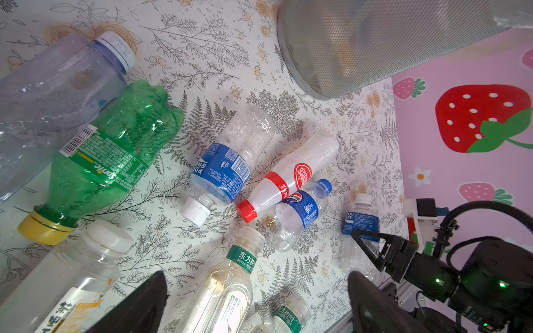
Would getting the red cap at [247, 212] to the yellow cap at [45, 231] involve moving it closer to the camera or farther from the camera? closer
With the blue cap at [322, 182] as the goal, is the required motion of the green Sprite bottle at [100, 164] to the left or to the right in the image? right
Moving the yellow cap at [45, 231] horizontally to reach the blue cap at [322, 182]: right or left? right
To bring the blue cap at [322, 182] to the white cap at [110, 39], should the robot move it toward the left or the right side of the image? left
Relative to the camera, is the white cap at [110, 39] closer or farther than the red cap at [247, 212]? closer
